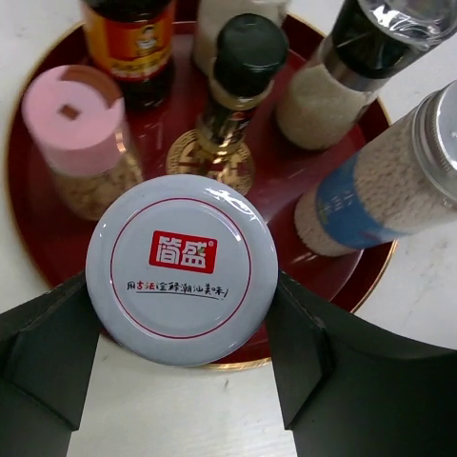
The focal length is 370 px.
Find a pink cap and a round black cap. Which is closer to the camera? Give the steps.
Pink cap: pixel (73, 111), depth ~ 17.9 cm
Round black cap: pixel (251, 43), depth ~ 20.1 cm
Comparison: 17.9 < 20.1
Closer: pink cap
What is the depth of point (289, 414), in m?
0.11
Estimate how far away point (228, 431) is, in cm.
25.9
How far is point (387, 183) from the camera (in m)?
0.18
